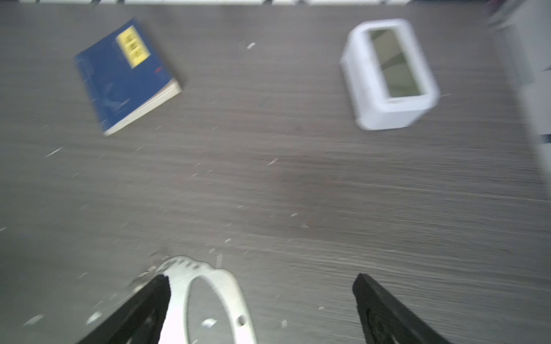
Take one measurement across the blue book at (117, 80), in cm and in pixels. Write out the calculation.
Physical size: about 13.0 cm
Opposite edges: (90, 98), (158, 54)
Size in pixels = sqrt((158 - 90)^2 + (98 - 54)^2) = 81 px
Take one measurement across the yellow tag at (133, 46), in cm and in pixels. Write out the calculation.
Physical size: about 3.7 cm
Opposite edges: (123, 52), (142, 41)
Size in pixels = sqrt((142 - 123)^2 + (52 - 41)^2) = 22 px
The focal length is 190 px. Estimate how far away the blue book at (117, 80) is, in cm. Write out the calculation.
Depth = focal length * physical size / size in pixels = 190 * 13.0 / 81 = 30.5 cm
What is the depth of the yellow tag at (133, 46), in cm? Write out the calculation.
Depth = focal length * physical size / size in pixels = 190 * 3.7 / 22 = 32.0 cm
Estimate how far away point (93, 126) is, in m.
0.312
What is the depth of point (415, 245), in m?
0.218
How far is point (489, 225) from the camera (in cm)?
21.8
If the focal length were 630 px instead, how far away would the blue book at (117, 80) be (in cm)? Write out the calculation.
Depth = focal length * physical size / size in pixels = 630 * 13.0 / 81 = 101.1 cm
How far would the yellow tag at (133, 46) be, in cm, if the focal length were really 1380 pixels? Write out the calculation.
Depth = focal length * physical size / size in pixels = 1380 * 3.7 / 22 = 232.1 cm
